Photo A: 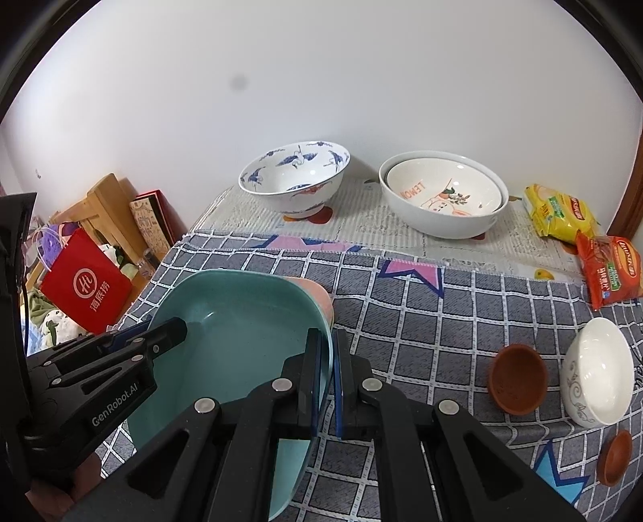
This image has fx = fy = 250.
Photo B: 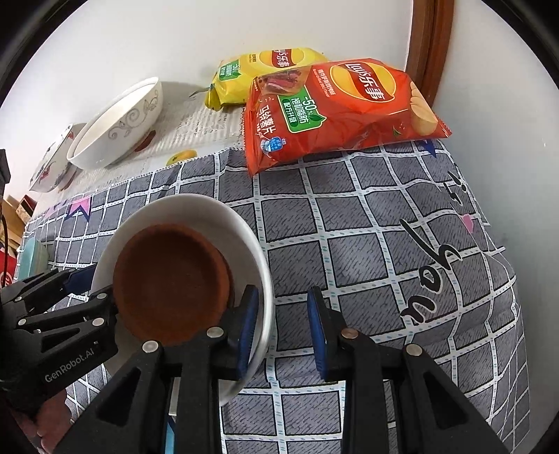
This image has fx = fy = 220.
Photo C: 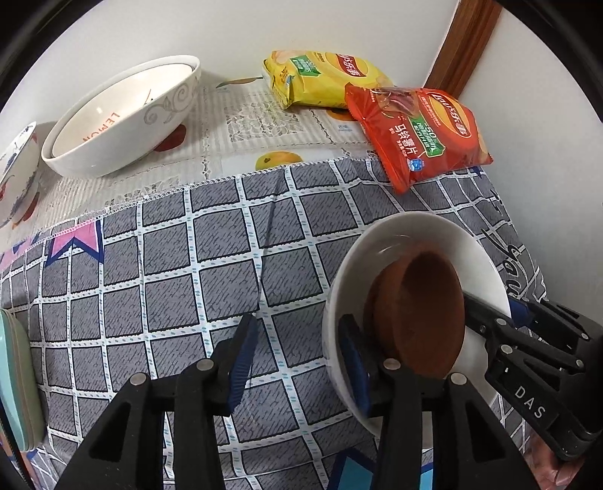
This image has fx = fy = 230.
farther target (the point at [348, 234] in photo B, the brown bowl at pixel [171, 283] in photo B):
the point at [348, 234] in photo B
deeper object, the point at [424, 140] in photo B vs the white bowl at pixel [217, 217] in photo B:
the point at [424, 140] in photo B
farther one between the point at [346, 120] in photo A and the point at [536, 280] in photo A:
the point at [346, 120] in photo A
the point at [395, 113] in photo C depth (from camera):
158 millimetres
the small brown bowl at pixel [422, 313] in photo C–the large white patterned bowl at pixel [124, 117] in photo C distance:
230 millimetres
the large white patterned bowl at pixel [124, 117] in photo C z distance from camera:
108 millimetres
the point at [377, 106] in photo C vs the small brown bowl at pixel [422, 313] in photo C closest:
the small brown bowl at pixel [422, 313] in photo C
